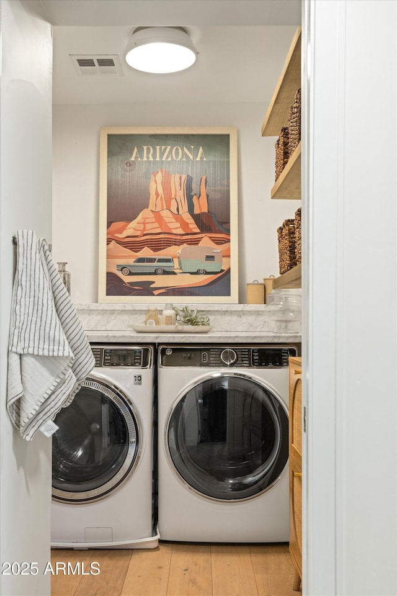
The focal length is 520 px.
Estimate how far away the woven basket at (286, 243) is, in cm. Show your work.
Edges: (285, 220), (287, 271)
Physical size ~ 21.4 cm
Size in the image = sqrt((287 - 285)**2 + (271 - 220)**2) = 51 px
Distance = focal length * physical size / size in the image = 520 * 21.4 / 51 = 218.2 cm
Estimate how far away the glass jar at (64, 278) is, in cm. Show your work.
Edges: (60, 262), (69, 294)
Physical size ~ 19.3 cm
Size in the image = sqrt((69 - 60)**2 + (294 - 262)**2) = 33 px
Distance = focal length * physical size / size in the image = 520 * 19.3 / 33 = 304.1 cm
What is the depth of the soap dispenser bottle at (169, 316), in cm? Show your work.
Edges: (168, 304), (168, 325)
Physical size ~ 12.1 cm
Size in the image = 325 - 304 = 21 px
Distance = focal length * physical size / size in the image = 520 * 12.1 / 21 = 299.6 cm
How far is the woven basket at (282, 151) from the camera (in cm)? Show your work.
Edges: (287, 126), (275, 182)
Physical size ~ 23.4 cm
Size in the image = sqrt((287 - 275)**2 + (182 - 126)**2) = 57 px
Distance = focal length * physical size / size in the image = 520 * 23.4 / 57 = 213.5 cm
